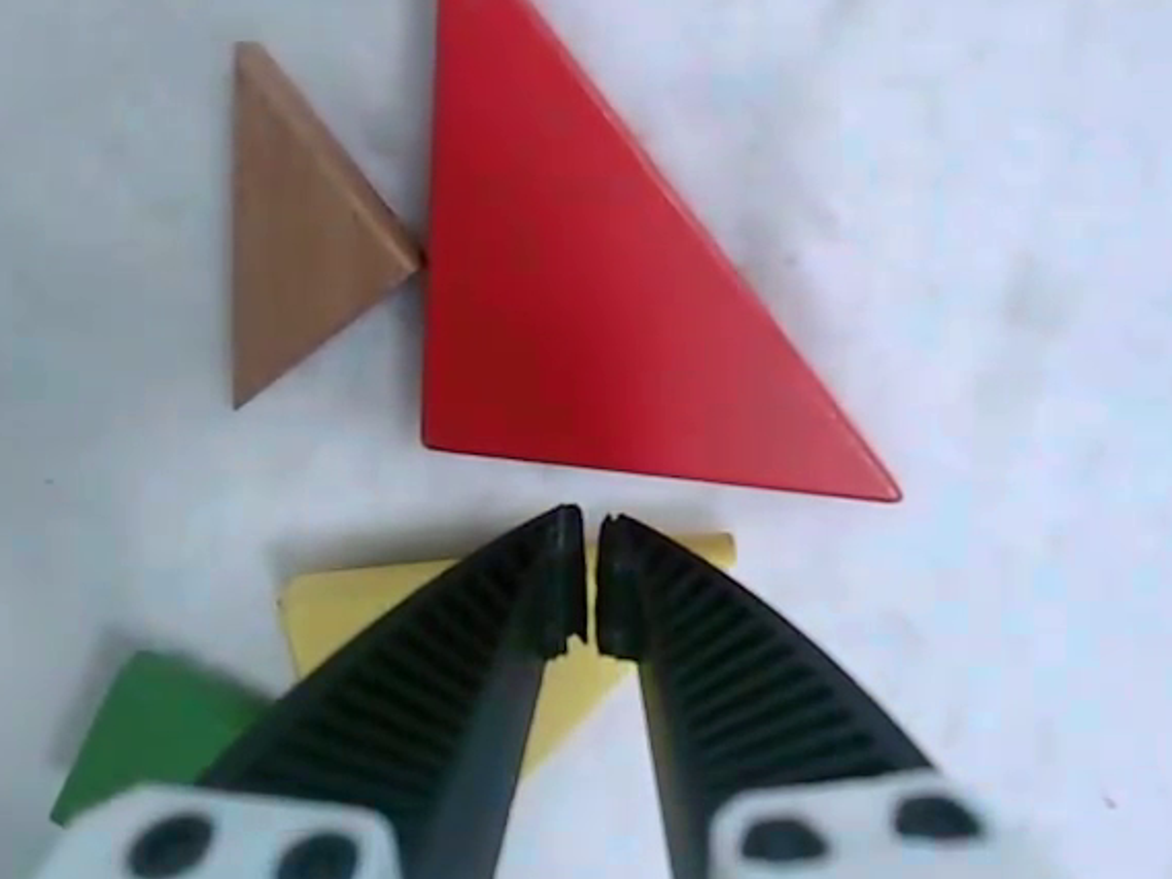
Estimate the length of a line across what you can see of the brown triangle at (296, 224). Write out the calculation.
Real span ≈ 2.1 cm
Opposite edges: (231, 224), (400, 224)
Apparent span = 400 - 231 = 169 px
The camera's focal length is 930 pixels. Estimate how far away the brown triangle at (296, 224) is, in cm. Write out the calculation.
Depth = focal length · real span / apparent span = 930 · 2.1 / 169 = 11.6 cm
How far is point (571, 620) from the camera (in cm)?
11.9
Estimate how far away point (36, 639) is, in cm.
14.8
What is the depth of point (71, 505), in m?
0.139
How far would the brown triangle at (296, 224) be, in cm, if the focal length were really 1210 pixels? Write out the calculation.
Depth = focal length · real span / apparent span = 1210 · 2.1 / 169 = 15.0 cm
